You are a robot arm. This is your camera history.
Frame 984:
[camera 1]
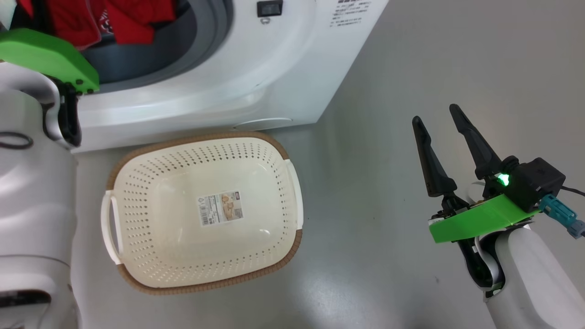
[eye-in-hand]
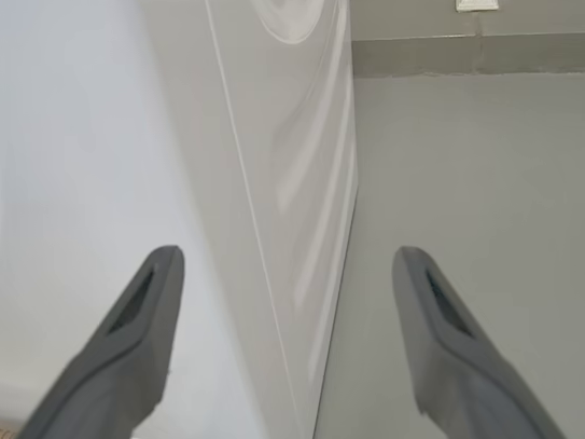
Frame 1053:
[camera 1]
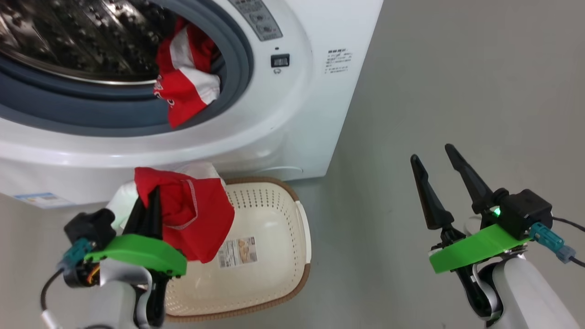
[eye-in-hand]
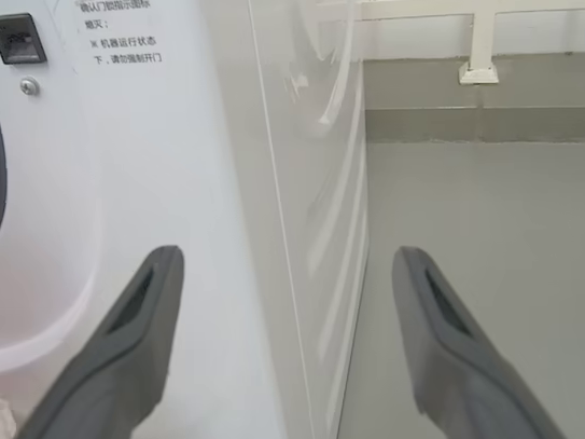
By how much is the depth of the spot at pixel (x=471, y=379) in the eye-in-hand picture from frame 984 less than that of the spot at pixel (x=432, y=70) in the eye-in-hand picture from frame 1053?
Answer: 98.3 centimetres
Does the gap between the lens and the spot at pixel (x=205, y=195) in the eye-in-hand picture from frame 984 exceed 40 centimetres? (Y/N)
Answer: N
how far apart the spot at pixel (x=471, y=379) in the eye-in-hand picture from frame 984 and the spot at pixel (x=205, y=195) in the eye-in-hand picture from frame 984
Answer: 14.6 centimetres
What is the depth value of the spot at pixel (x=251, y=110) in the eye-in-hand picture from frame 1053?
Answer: 23.2 centimetres
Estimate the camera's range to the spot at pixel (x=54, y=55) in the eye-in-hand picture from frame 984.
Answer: 15.6 centimetres
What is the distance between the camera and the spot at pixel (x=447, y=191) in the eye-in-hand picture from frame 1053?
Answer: 85.1 centimetres
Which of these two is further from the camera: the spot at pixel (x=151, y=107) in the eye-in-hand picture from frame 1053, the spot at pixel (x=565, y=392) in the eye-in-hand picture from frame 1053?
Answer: the spot at pixel (x=565, y=392) in the eye-in-hand picture from frame 1053
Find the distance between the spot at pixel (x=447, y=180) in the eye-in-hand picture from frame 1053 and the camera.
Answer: 87.4 centimetres
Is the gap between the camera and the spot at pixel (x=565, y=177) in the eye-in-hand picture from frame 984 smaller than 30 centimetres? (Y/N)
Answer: N
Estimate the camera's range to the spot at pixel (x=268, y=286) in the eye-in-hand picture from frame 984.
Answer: 29.3 centimetres
